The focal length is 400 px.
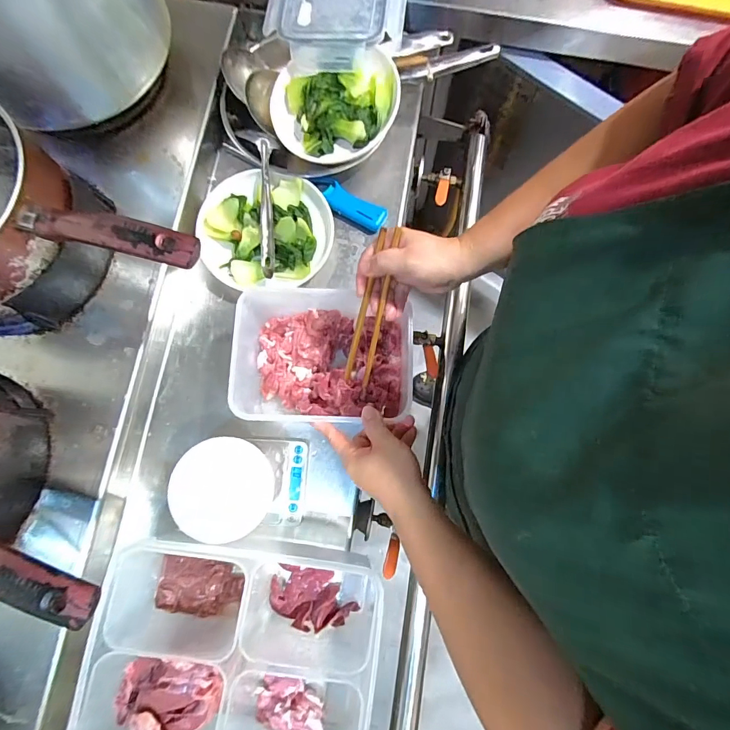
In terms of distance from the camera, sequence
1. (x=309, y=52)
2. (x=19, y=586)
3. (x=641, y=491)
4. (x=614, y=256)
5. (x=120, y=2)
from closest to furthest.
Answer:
(x=641, y=491)
(x=614, y=256)
(x=19, y=586)
(x=120, y=2)
(x=309, y=52)

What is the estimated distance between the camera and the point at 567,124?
76.5 centimetres

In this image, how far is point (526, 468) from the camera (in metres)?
0.190

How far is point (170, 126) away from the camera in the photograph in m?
0.619

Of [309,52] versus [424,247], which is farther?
[309,52]

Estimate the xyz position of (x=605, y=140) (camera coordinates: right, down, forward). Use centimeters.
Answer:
(20.1, -18.5, 32.5)

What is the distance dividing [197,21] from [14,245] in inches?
16.24

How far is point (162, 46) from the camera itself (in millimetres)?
543

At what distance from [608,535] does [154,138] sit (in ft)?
2.404

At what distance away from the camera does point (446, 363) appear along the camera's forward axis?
63.4 centimetres

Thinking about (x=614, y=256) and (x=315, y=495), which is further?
(x=315, y=495)

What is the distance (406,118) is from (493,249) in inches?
16.05

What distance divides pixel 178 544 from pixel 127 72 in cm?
57.3

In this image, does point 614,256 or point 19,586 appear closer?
point 614,256

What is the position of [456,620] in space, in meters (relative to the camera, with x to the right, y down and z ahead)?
(0.070, 0.191, 0.288)

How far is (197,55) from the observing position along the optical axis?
586 millimetres

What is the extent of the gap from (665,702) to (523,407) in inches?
5.04

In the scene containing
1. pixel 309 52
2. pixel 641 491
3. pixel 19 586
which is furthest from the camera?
pixel 309 52

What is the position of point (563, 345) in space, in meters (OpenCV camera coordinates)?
(0.105, -0.010, 0.203)

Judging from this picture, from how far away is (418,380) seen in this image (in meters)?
1.232

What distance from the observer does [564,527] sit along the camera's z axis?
0.549 ft

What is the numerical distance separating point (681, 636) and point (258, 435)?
47.0 centimetres

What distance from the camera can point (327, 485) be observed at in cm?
52.2
